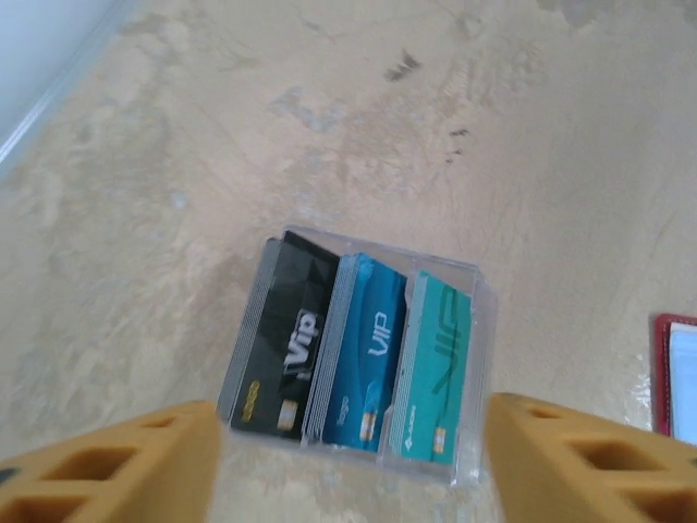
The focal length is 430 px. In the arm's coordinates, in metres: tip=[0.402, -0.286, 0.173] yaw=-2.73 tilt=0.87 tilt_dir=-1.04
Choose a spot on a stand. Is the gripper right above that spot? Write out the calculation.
Stand: pixel (478, 316)
Spot straight below the gripper: (380, 429)
Gap right in the image ≈ 0.054 m
Gap up in the image ≈ 0.059 m
Image right, in the arm's axes = (cos(yaw), sin(yaw)) = (cos(-2.73), sin(-2.73)) = (-0.916, -0.400)
Image up, in the arm's axes = (-sin(yaw), cos(yaw)) = (0.400, -0.916)
Move = gap right × image right + gap up × image up = 0.054 × (-0.916, -0.400) + 0.059 × (0.400, -0.916) = (-0.026, -0.076) m
New position = tip + move = (0.402, -0.286) + (-0.026, -0.076) = (0.376, -0.362) m
Distance to move = √((-0.026)² + (-0.076)²) = 0.080 m
Lined up (within 0.02 m)? 0.080 ≥ 0.02, so no
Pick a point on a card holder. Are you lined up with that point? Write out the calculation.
Card holder: pixel (662, 372)
Spot straight below the gripper: (380, 429)
Gap right in the image ≈ 0.149 m
Gap up in the image ≈ 0.030 m
Image right, in the arm's axes = (cos(yaw), sin(yaw)) = (cos(-2.73), sin(-2.73)) = (-0.916, -0.400)
Image up, in the arm's axes = (-sin(yaw), cos(yaw)) = (0.400, -0.916)
Move = gap right × image right + gap up × image up = 0.149 × (-0.916, -0.400) + 0.030 × (0.400, -0.916) = (-0.124, -0.087) m
New position = tip + move = (0.402, -0.286) + (-0.124, -0.087) = (0.278, -0.373) m
Distance to move = √((-0.124)² + (-0.087)²) = 0.151 m
Lined up (within 0.02 m)? 0.151 ≥ 0.02, so no
